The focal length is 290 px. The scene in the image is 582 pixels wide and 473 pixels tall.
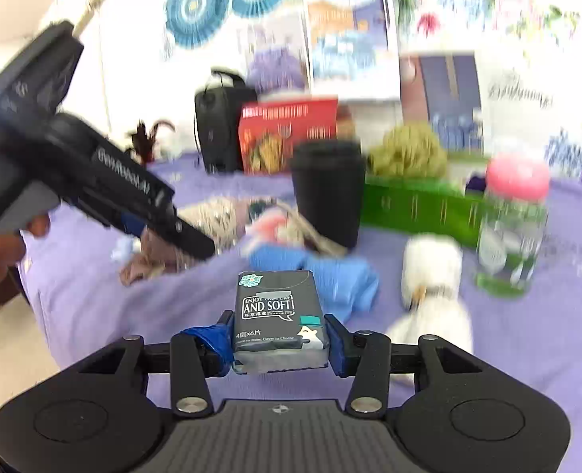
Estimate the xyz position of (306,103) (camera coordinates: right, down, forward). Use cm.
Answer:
(3.2, -26.4, 54.9)

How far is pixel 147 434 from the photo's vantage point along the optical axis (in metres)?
0.040

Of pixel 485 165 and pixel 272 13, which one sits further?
pixel 272 13

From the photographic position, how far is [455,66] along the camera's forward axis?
0.420 m

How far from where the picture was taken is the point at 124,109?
1004 mm

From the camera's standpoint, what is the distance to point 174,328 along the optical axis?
0.238 metres

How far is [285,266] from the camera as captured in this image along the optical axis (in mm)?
268

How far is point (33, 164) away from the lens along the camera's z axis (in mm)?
108

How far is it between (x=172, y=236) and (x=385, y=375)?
0.133 m

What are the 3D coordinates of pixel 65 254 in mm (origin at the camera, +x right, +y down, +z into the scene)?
(-375, 27, 393)

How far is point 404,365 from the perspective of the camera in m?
0.084

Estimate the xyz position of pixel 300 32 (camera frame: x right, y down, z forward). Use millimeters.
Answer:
(26, -469, 567)

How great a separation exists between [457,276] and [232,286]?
0.212m

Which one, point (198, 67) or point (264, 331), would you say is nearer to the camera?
point (264, 331)

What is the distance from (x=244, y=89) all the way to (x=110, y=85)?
32.05 inches

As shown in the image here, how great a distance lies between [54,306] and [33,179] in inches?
10.04

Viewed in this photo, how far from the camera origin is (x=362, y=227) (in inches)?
15.27

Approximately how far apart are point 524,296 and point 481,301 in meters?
0.052

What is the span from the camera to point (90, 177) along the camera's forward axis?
0.116m

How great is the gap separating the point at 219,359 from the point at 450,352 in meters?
0.075

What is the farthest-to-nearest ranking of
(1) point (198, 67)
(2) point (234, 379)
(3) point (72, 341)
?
(1) point (198, 67) → (3) point (72, 341) → (2) point (234, 379)

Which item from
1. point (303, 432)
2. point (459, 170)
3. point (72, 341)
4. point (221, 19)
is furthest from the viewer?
point (221, 19)

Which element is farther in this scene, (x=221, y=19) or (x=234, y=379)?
(x=221, y=19)
